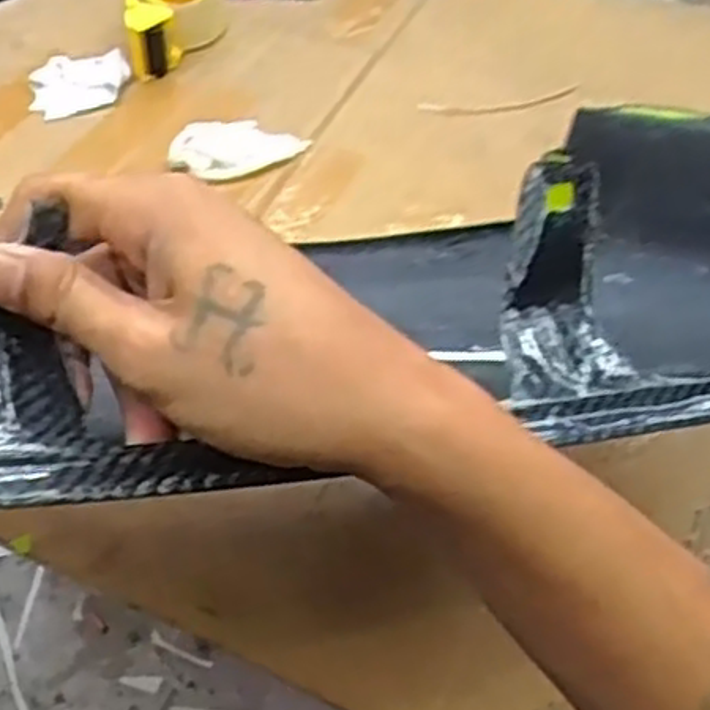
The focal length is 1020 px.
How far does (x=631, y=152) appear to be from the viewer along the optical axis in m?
0.65

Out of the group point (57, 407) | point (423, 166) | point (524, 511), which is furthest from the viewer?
point (423, 166)

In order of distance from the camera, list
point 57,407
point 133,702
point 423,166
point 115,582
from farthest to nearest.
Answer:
point 133,702 → point 423,166 → point 115,582 → point 57,407

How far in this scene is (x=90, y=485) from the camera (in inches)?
11.28

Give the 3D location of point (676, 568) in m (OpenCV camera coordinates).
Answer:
(0.086, 0.058, 0.281)

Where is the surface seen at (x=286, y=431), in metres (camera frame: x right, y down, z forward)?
(-0.018, 0.020, 0.266)

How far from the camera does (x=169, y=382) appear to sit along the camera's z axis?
0.27 meters

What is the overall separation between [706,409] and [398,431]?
17.8 centimetres

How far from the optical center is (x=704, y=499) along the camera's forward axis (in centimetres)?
69.4

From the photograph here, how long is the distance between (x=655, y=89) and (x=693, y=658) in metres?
0.80

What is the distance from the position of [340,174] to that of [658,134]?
1.112ft

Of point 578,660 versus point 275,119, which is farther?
point 275,119

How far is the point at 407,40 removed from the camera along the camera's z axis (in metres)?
1.05

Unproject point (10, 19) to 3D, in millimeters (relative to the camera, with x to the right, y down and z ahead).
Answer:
(-373, -363, 1090)

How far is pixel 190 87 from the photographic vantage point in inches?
39.27

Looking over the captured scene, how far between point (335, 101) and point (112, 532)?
509 millimetres

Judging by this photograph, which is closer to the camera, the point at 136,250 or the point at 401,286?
the point at 136,250

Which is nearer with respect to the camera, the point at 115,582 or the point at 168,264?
the point at 168,264

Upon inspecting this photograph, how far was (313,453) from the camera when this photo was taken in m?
0.27

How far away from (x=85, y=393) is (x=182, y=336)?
0.06 meters

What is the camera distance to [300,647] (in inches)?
24.13

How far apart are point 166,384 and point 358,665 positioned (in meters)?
0.38

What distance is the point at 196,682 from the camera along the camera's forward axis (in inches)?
45.31
